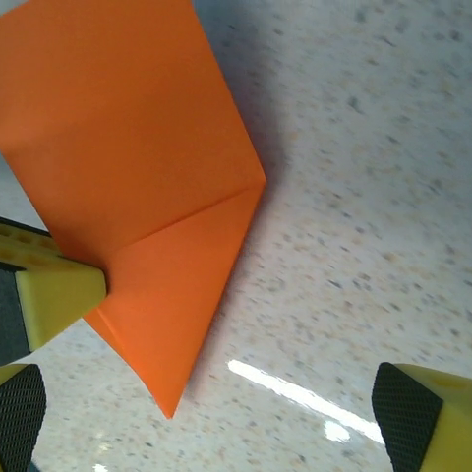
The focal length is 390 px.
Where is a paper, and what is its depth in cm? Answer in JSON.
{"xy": [101, 98], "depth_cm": 14.7}
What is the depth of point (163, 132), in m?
0.15
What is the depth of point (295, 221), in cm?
16.0
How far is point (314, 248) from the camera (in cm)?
15.5
